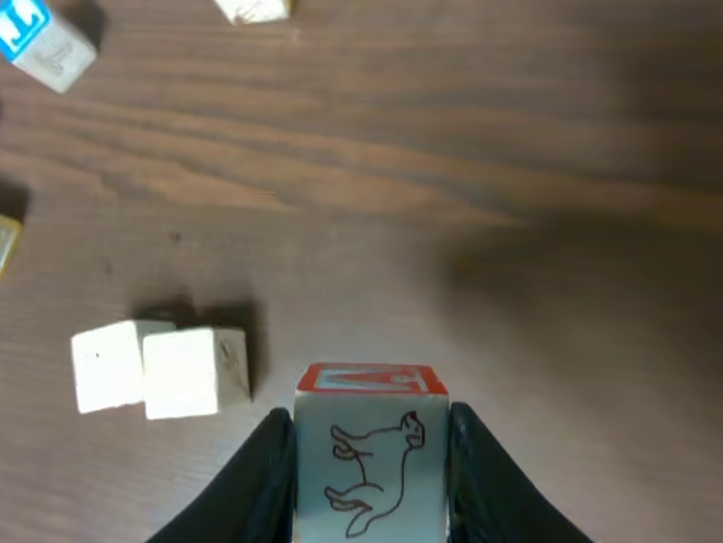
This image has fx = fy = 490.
distance point (612, 240) to point (538, 49) (centimetres): 8.7
nearer the camera, the cream block @ (369, 451) or point (538, 49): cream block @ (369, 451)
estimated depth of point (643, 202) (centimetres): 18.8
camera-to-point (661, 411) distance (centimetres): 17.6
farther one between point (202, 213) and point (702, 338): point (202, 213)
point (176, 134) range from camera (centimetres): 23.8
point (702, 338) distance from point (661, 411) (centimetres): 3.0
